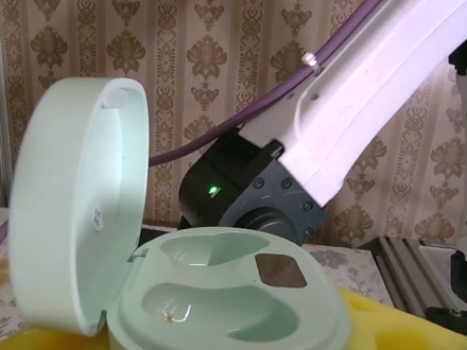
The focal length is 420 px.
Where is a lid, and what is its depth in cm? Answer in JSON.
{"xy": [81, 177], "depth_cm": 5.5}
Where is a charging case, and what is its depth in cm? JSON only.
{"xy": [229, 322], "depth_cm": 6.7}
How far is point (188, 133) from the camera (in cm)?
73.6
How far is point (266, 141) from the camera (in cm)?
23.9
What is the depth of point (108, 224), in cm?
8.5
